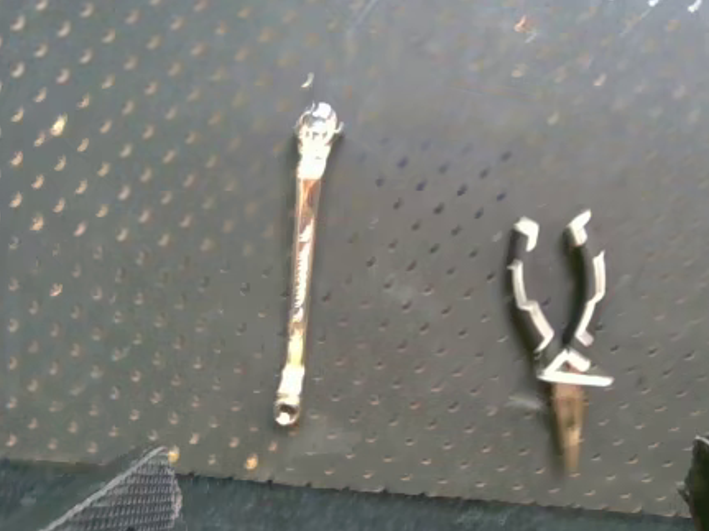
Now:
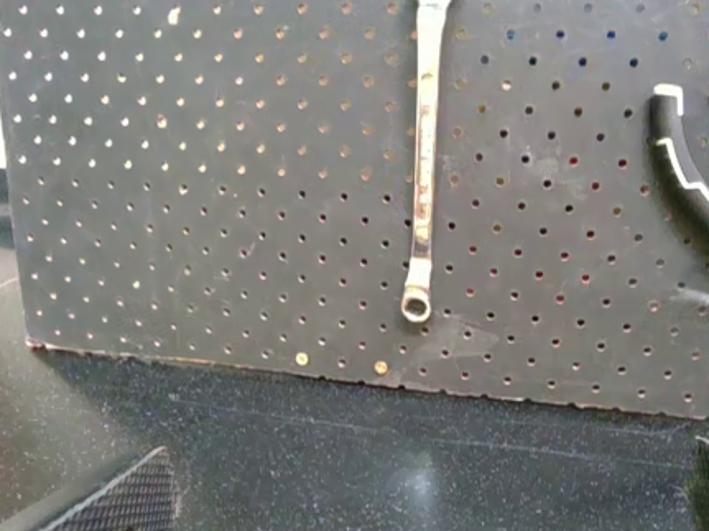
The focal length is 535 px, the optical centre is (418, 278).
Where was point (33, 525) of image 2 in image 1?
on the gripper
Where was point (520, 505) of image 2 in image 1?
out of view
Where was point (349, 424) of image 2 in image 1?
[217, 525]
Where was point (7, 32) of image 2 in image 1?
out of view
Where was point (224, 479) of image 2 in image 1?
out of view
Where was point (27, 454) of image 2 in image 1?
out of view
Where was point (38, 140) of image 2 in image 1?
out of view
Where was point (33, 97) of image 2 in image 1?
out of view
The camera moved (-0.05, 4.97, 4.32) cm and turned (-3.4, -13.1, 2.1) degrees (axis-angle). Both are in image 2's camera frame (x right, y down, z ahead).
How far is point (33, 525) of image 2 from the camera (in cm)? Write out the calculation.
In image 1: it moves with the camera, so can't triangulate
Estimated depth ≈ 7.0 cm
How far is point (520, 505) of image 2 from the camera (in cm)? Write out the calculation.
In image 1: out of view, so can't triangulate
Estimated depth ≈ 26.4 cm
